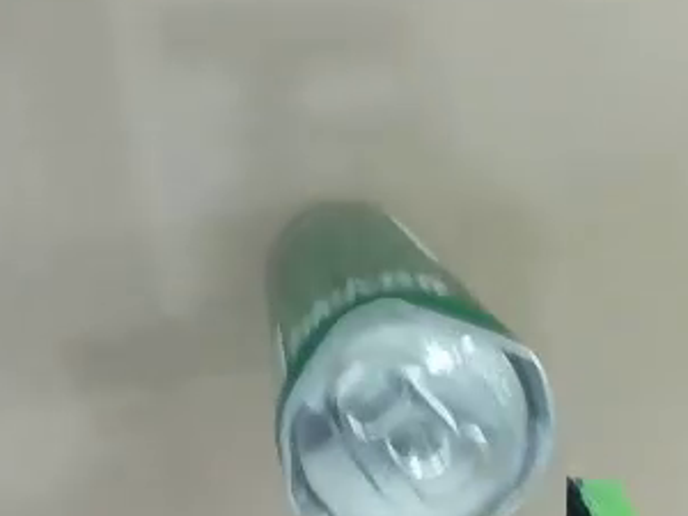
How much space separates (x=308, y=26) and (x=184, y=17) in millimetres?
39

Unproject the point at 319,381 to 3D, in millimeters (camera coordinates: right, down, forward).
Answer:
(-5, 24, 159)

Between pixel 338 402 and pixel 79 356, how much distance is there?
13.4cm

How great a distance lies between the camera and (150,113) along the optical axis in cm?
25.3

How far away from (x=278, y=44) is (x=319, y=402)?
13.8cm

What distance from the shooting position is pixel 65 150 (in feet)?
0.819

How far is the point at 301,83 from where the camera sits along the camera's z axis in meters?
0.261

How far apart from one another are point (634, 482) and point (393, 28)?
199 mm

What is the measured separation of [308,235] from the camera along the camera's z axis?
0.255 metres

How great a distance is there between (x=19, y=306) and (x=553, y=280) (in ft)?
0.600

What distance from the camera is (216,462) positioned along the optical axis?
0.277 meters

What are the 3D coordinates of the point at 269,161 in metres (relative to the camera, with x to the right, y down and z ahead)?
(-0.024, -0.031, 0.263)

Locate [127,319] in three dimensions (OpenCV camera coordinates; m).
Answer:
(-0.070, 0.020, 0.263)

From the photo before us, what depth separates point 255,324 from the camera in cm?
27.1

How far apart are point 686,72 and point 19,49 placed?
23.3 centimetres

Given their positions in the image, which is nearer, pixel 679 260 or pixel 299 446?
pixel 299 446

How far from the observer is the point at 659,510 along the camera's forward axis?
0.320m

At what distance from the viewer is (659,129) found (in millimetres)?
289

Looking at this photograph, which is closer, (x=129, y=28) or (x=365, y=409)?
(x=365, y=409)

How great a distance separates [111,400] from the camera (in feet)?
0.873
